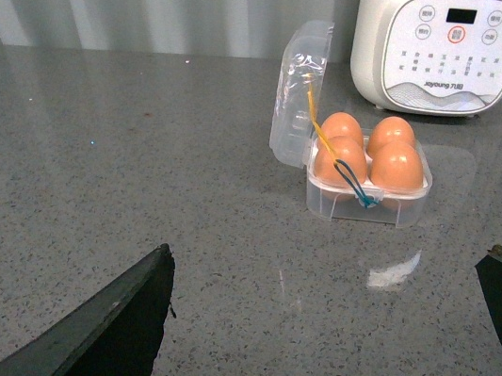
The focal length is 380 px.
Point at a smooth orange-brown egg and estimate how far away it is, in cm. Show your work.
Pixel: (394, 127)
Endpoints: (369, 139), (411, 129)
Span in pixels = √((411 - 369)² + (139 - 129)²) = 43 px
Physical span ≈ 3.7 cm
Depth = focal length × physical span / span in pixels = 380 × 3.7 / 43 = 32.7 cm
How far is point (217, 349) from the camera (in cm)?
21.0
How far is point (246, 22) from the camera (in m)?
0.692
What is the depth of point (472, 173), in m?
0.387
